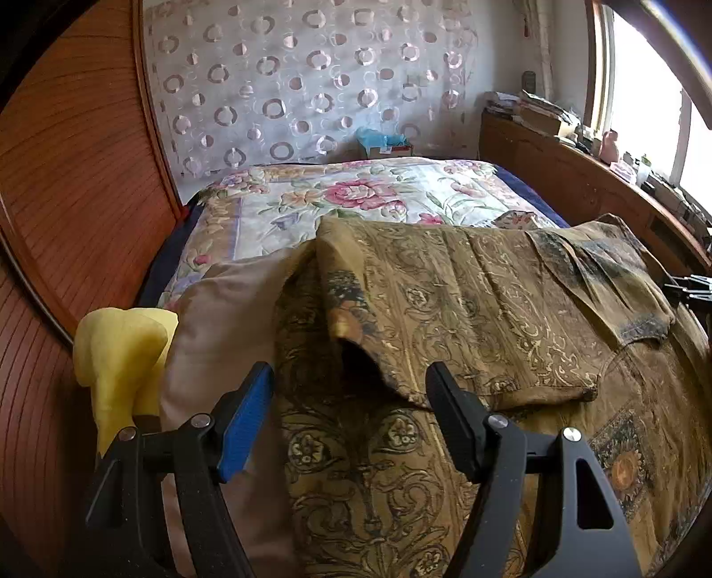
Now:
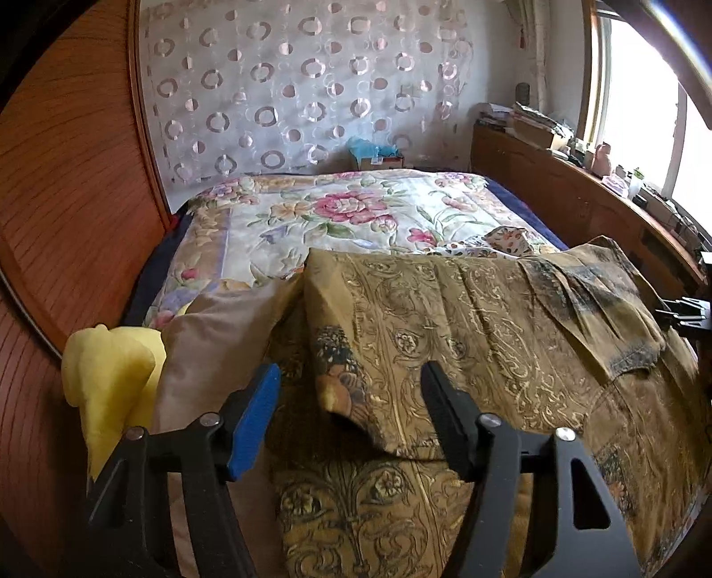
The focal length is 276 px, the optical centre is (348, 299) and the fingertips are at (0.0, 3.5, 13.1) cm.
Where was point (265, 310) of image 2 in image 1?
[278, 270]
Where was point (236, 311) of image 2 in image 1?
[250, 273]
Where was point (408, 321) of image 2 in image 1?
[418, 278]
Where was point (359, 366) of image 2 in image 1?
[370, 311]
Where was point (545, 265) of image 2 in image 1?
[552, 236]
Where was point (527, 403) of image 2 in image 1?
[539, 360]
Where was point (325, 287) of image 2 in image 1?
[336, 241]
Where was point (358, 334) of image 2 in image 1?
[369, 285]
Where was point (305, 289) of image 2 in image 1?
[316, 249]
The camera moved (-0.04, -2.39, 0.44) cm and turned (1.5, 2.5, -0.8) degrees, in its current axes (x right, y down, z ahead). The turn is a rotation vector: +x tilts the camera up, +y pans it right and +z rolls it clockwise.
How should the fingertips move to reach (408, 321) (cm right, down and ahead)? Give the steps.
Match in image 1: (418, 278)
Lens distortion: small
Corrected for the turn = (418, 278) rotated by (-1.5, -2.5, 0.8) degrees = (405, 286)
Shift in y = 286 - 321 = -35 px
Pixels from centre = 286 - 299 = -13 px
Depth = (focal length * move down - pixels from centre * move ahead) / shift = (276 * (-2.39) - (-13) * 0.44) / (-35) = (-659.64 - (-5.72)) / (-35) = -653.92 / (-35) = 18.7 cm
Right of the camera = (x - centre x) * depth / focal length = (408 - 348) * 18.7 / 276 = 4.1 cm
Down from the camera = (y - centre y) * depth / focal length = (321 - 299) * 18.7 / 276 = 1.5 cm
Offset = (right, down, depth) - fingertips = (4.1, 1.5, 18.7) - (0.0, 3.5, 13.1) = (4.1, -2.0, 5.6) cm
If I closed now, would that point be between the fingertips? no
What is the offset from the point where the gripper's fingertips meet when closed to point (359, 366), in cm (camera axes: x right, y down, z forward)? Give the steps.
Match in image 1: (370, 311)
Lens distortion: small
Corrected for the turn = (370, 311) rotated by (-1.5, -2.5, 0.8) degrees = (358, 318)
Shift in y = 318 - 366 = -48 px
Pixels from centre = 318 - 299 = 19 px
Depth = (focal length * move down - pixels from centre * move ahead) / shift = (276 * (-2.39) - 19 * 0.44) / (-48) = (-659.64 - 8.36) / (-48) = -668 / (-48) = 13.9 cm
Right of the camera = (x - centre x) * depth / focal length = (359 - 348) * 13.9 / 276 = 0.6 cm
Down from the camera = (y - centre y) * depth / focal length = (366 - 299) * 13.9 / 276 = 3.4 cm
Offset = (right, down, depth) - fingertips = (0.6, 3.4, 13.9) - (0.0, 3.5, 13.1) = (0.6, -0.1, 0.8) cm
If I closed now, would that point be between the fingertips? maybe
